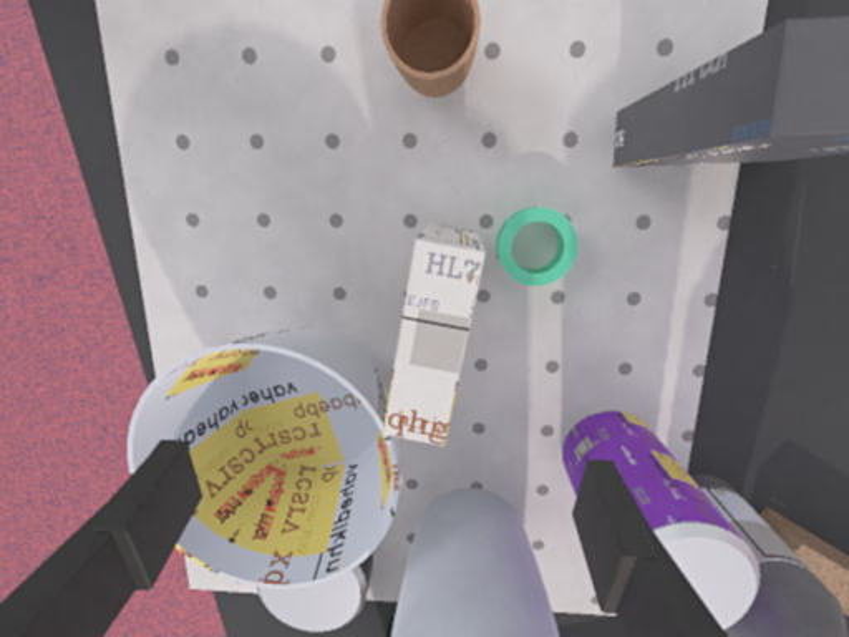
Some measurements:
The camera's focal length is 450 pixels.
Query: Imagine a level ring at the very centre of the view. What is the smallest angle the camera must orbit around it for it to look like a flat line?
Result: about 75 degrees
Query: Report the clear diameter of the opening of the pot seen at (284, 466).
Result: about 14.5 centimetres
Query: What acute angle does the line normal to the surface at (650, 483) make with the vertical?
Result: about 90 degrees
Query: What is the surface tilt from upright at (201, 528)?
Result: about 8 degrees
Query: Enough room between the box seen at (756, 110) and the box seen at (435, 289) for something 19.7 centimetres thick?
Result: no
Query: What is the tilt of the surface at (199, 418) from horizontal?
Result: about 77 degrees
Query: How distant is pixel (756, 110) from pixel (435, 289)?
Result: about 12.3 centimetres
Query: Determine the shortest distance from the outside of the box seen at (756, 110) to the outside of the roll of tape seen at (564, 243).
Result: about 4.2 centimetres
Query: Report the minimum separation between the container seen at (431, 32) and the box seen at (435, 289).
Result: about 7.3 centimetres
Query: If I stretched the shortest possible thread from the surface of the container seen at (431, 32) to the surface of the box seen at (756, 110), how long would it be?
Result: about 8.9 centimetres
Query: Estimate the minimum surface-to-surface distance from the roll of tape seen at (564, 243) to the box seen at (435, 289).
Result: about 1.5 centimetres
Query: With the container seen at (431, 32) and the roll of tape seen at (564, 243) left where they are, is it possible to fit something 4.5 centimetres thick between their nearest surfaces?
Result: yes
